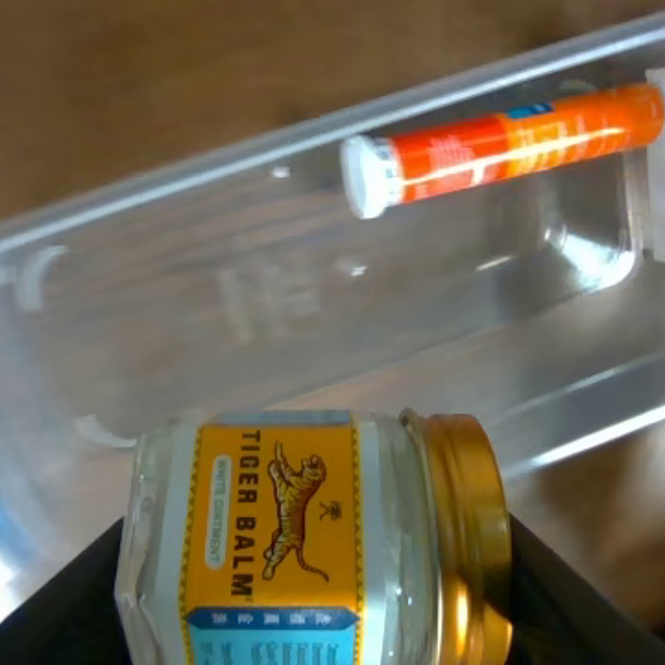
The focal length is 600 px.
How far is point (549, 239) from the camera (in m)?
0.299
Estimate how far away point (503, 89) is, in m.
0.274
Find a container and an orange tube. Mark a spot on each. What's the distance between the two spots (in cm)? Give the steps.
Container: at (316, 538), depth ≈ 7.1 cm
Orange tube: at (412, 167), depth ≈ 24.2 cm
Offset in the image plane ≈ 9.9 cm
Depth offset = 24.2 - 7.1 = 17.1 cm
Total distance = sqrt(offset in the image plane^2 + depth offset^2) = sqrt(9.9^2 + 17.1^2) = 19.8 cm
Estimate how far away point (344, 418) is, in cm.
8.2
